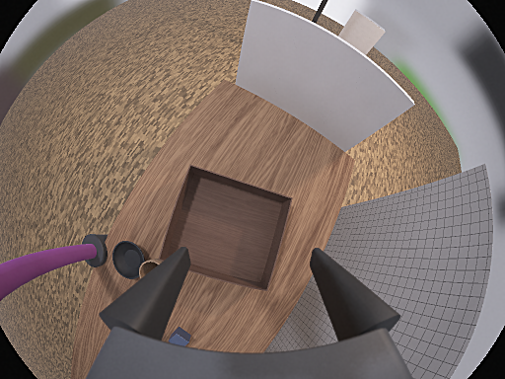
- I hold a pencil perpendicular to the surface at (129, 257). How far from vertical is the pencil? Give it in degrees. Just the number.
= 2
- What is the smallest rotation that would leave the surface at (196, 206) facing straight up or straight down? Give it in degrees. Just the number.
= 0
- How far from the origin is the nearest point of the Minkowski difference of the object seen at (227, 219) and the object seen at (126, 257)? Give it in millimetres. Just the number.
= 49
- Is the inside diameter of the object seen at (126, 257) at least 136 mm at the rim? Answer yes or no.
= No.
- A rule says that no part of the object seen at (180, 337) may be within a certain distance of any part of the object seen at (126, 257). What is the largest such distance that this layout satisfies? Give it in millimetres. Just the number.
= 163
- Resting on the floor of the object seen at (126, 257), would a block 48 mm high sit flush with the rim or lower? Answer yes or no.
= No.
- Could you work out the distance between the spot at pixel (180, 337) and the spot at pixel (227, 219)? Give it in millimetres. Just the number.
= 325
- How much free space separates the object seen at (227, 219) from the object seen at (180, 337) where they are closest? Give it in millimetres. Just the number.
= 182
